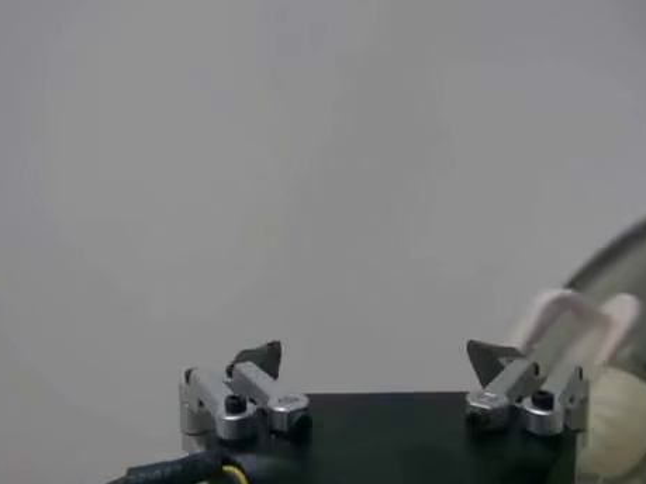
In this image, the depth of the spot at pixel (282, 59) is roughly 0.60 meters.
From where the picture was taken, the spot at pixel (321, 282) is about 0.58 meters away.
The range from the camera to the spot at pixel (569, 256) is 0.56 meters.
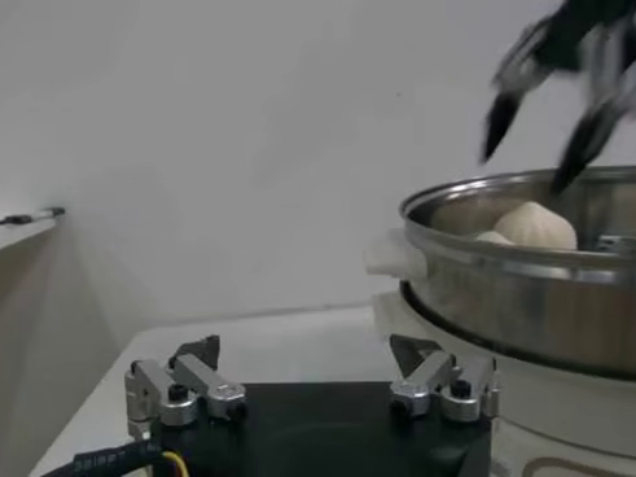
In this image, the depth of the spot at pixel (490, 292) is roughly 0.28 meters.
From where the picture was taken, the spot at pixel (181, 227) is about 0.67 meters away.
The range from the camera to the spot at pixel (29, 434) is 0.76 meters.
